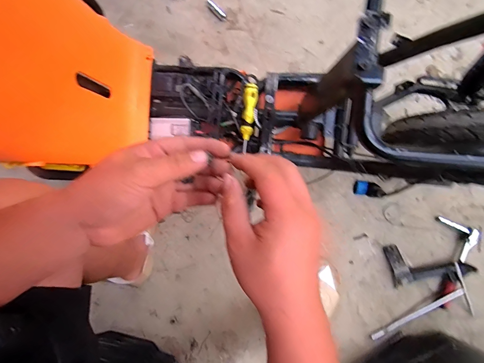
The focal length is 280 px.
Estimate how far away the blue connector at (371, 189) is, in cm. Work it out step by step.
Opposite edges: (352, 188), (386, 193)
Real size across the line of sight ≈ 6.5 cm
Apparent size = √((386 − 352)² + (193 − 188)²) = 34 px
Distance from the camera = focal length × real size ÷ apparent size = 280 × 6.5 ÷ 34 = 53.5 cm
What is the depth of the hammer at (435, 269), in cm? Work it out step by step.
Opposite edges: (393, 281), (477, 268)
Real size across the line of sight ≈ 23.7 cm
Apparent size = √((477 − 393)² + (281 − 268)²) = 85 px
Distance from the camera = focal length × real size ÷ apparent size = 280 × 23.7 ÷ 85 = 78.1 cm
